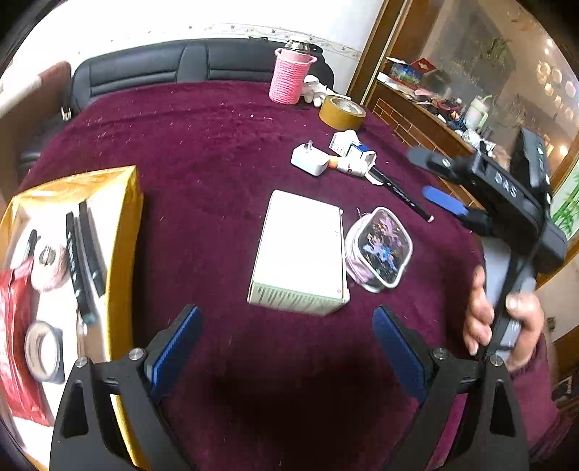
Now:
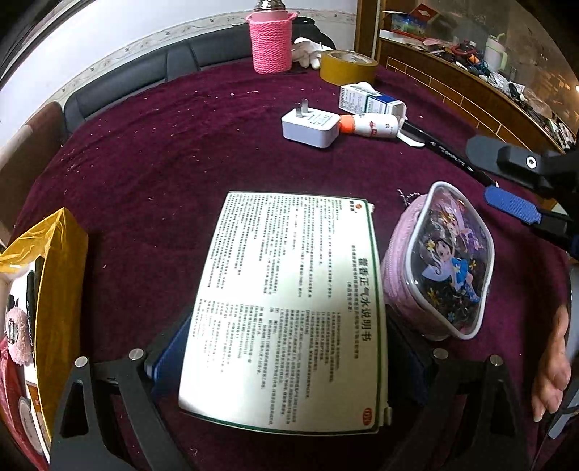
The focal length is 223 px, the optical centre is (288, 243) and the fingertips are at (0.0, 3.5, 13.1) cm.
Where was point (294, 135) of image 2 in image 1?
[298, 163]
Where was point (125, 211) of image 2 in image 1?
[177, 184]
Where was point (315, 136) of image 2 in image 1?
[312, 167]
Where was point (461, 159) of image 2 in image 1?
[407, 198]
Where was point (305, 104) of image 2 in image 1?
[310, 144]
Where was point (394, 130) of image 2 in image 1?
[363, 172]
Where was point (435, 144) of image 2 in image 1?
[390, 184]
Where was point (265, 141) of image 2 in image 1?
[278, 162]
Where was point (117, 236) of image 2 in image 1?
[172, 200]
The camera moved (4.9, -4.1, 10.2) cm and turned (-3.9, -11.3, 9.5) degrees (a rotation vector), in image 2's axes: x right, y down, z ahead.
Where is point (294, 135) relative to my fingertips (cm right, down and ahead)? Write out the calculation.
In image 1: (298, 163)
Lens distortion: small
Without the rotation = (298, 163) rotated by (3.9, 11.3, -9.5) degrees = (328, 139)
Disparity in x = 328 - 294 = 34 px
Pixels from centre = 328 - 288 = 40 px
Depth = (focal length · move right - pixels from centre · move ahead) / disparity = (223 · 4.9 - 40 · 10.2) / 34 = (1092.7 - 408) / 34 = 684.7 / 34 = 20.1 cm
Right of the camera ≈ 0.6 cm
Down from the camera ≈ -10.6 cm
From the fingertips = (right, down, depth) - fingertips = (0.6, -10.6, 20.1) - (0.0, 3.5, 13.1) = (0.6, -14.1, 7.0) cm
Between the fingers? no
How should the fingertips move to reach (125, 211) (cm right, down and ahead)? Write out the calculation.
In image 1: (177, 184)
Lens distortion: too large to triangulate
Depth by eye ≈ 16.0 cm
Right of the camera ≈ -14.7 cm
Down from the camera ≈ -2.9 cm
From the fingertips = (right, down, depth) - fingertips = (-14.7, -2.9, 16.0) - (0.0, 3.5, 13.1) = (-14.7, -6.4, 2.9) cm
Between the fingers? no
